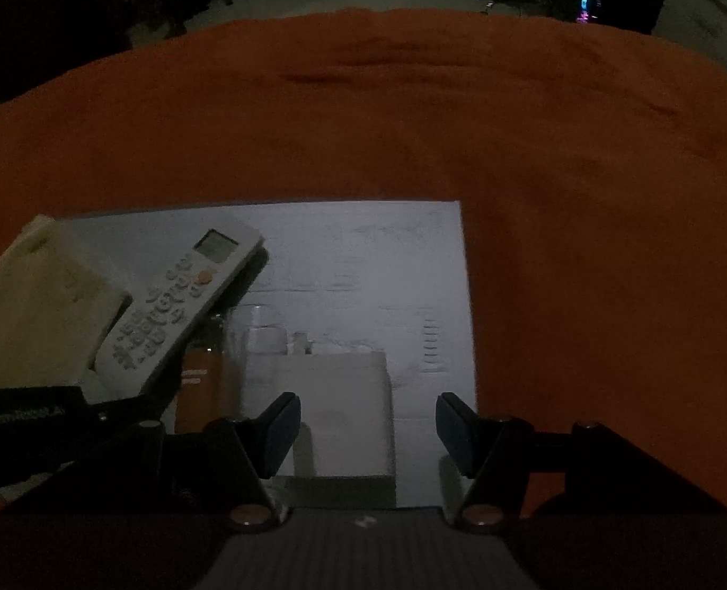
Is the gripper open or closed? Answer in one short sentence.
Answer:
The gripper is open.
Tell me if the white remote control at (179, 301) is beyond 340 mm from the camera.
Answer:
No
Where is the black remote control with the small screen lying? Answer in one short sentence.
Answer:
The remote control is white, not black, and it lies on the left side of the white board.
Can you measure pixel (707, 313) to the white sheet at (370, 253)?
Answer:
Approx. 268 mm
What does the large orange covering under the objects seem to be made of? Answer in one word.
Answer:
Fabric
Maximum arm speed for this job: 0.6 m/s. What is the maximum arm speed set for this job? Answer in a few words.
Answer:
0.6 m/s
